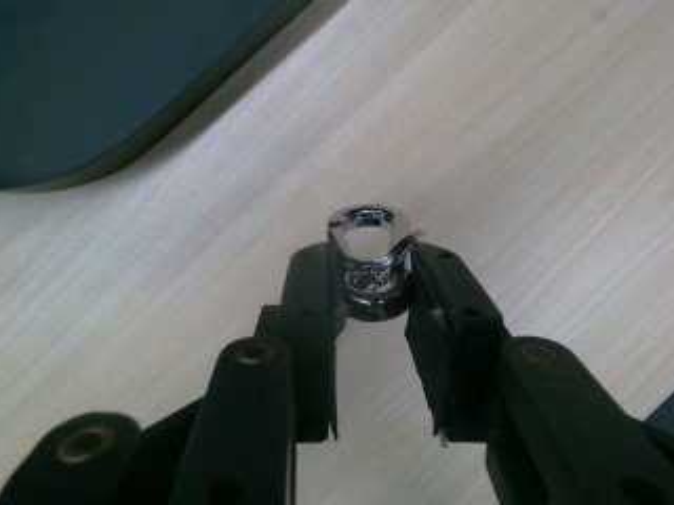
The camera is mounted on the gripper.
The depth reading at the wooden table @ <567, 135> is 19 centimetres.
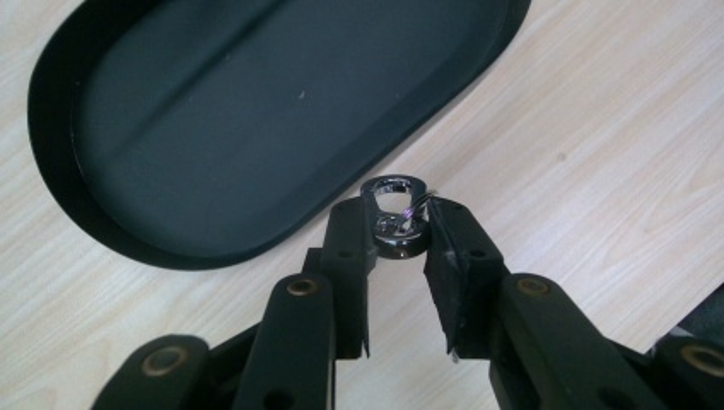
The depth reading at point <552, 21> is 24 centimetres.
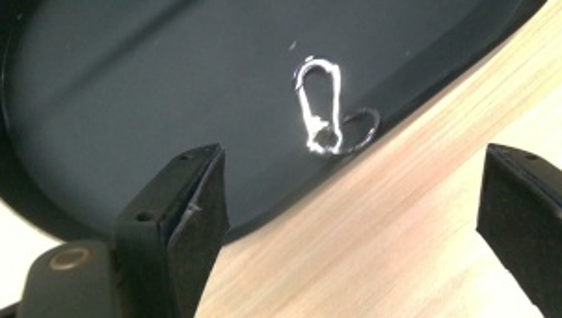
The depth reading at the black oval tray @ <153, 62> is 20 centimetres.
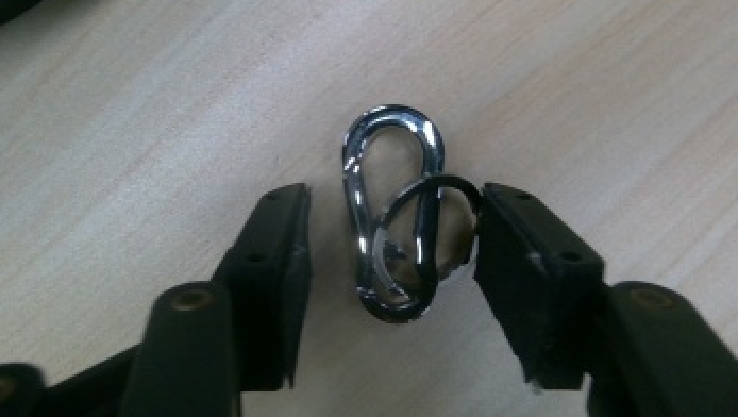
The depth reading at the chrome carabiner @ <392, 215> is 11 centimetres.
